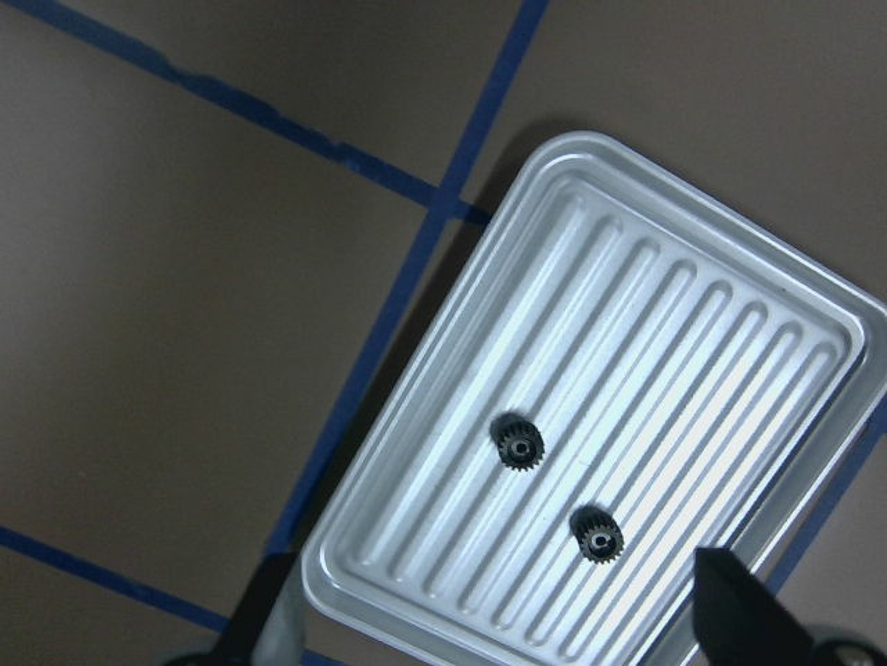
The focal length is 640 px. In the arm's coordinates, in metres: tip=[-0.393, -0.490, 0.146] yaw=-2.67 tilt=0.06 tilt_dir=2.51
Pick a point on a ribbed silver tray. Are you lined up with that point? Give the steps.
Ribbed silver tray: pixel (695, 368)
Going straight down, the gripper lands at: (463, 404)
Offset right in the picture ≈ 0.109 m
Offset up in the picture ≈ 0.015 m
Picture right, in the arm's axes = (cos(yaw), sin(yaw)) = (cos(-2.67), sin(-2.67)) = (-0.891, -0.454)
Picture up, in the arm's axes = (-sin(yaw), cos(yaw)) = (0.454, -0.891)
Move = offset right · picture right + offset up · picture up = 0.109 · (-0.891, -0.454) + 0.015 · (0.454, -0.891) = (-0.090, -0.063) m
Target = tip + move = (-0.393, -0.490) + (-0.090, -0.063) = (-0.483, -0.553) m
Distance to move = √((-0.090)² + (-0.063)²) = 0.110 m
Lined up (within 0.02 m)? 0.110 ≥ 0.02, so no
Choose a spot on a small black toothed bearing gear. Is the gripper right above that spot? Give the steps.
Small black toothed bearing gear: pixel (519, 440)
Going straight down, the gripper lands at: (463, 404)
Offset right in the picture ≈ 0.025 m
Offset up in the picture ≈ -0.015 m
Picture right, in the arm's axes = (cos(yaw), sin(yaw)) = (cos(-2.67), sin(-2.67)) = (-0.891, -0.454)
Picture up, in the arm's axes = (-sin(yaw), cos(yaw)) = (0.454, -0.891)
Move = offset right · picture right + offset up · picture up = 0.025 · (-0.891, -0.454) + (-0.015) · (0.454, -0.891) = (-0.029, 0.002) m
Target = tip + move = (-0.393, -0.490) + (-0.029, 0.002) = (-0.422, -0.488) m
Distance to move = √((-0.029)² + 0.002²) = 0.029 m
Lined up (within 0.02 m)? 0.029 ≥ 0.02, so no
